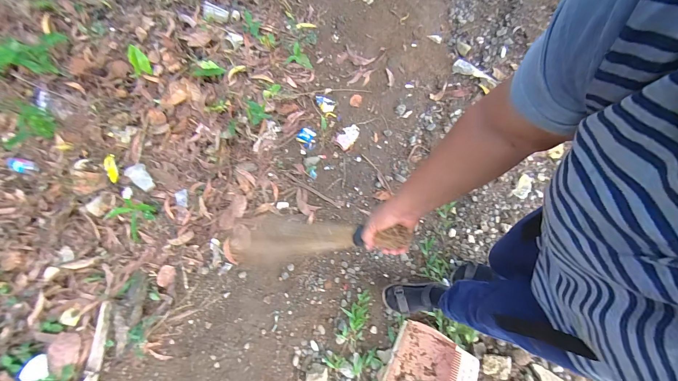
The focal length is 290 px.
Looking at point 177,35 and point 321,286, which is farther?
point 177,35

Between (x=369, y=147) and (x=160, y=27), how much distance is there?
3.869 feet

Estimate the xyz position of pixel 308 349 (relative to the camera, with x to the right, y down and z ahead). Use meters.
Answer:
(-0.113, 0.583, 1.077)

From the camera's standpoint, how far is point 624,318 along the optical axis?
0.208m

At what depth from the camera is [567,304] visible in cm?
27.7

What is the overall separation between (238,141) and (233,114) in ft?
0.533

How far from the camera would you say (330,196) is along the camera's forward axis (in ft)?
4.126

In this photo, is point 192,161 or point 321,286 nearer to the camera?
point 321,286

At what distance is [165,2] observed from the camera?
1.537m

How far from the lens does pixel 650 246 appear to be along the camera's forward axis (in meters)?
0.178

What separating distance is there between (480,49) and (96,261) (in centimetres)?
199.3

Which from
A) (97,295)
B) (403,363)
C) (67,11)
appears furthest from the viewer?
(67,11)

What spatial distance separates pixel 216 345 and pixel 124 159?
868mm

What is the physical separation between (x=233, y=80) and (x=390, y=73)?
2.501ft

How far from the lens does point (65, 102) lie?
135.8 centimetres

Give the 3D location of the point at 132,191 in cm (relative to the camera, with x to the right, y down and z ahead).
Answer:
(-86.0, 0.5, 122.1)

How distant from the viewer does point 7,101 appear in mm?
1480

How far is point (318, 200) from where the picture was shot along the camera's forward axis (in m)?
1.247

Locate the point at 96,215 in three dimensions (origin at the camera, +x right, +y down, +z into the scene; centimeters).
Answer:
(-99.9, 10.4, 121.0)

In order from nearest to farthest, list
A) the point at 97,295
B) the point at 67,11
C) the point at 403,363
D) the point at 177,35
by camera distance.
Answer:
the point at 403,363 → the point at 97,295 → the point at 177,35 → the point at 67,11

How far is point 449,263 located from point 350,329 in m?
0.447

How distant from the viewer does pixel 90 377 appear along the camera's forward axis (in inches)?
39.00

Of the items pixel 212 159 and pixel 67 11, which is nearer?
pixel 212 159
